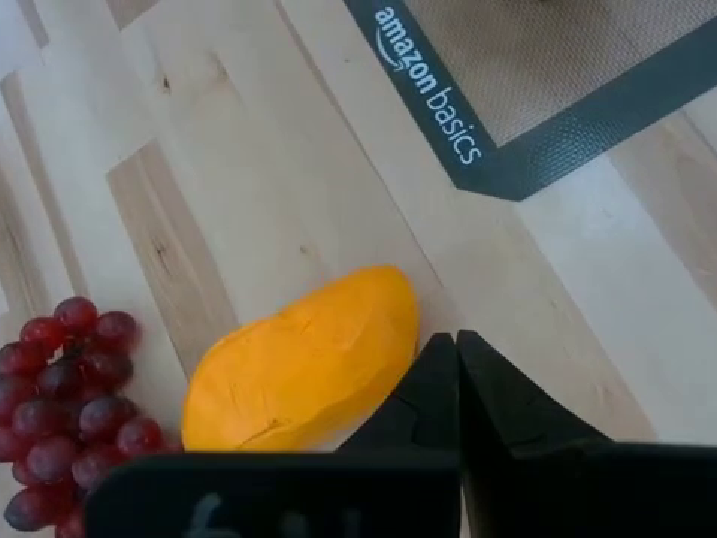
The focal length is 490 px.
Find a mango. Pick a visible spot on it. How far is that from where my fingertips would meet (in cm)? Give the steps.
Where the fingertips would meet: pixel (452, 359), depth ≈ 10.9 cm
Mango: pixel (302, 366), depth ≈ 17.5 cm
Forward = object depth - fingertip depth = 17.5 - 10.9 = 6.6 cm
Right of the fingertips ≈ -4.8 cm
Down from the fingertips ≈ 1.4 cm
Total distance = √(forward² + right² + down²) = √(6.6² + (-4.8)² + 1.4²) = 8.3 cm
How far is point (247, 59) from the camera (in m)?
0.25
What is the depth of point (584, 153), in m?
0.20
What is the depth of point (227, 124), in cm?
25.0
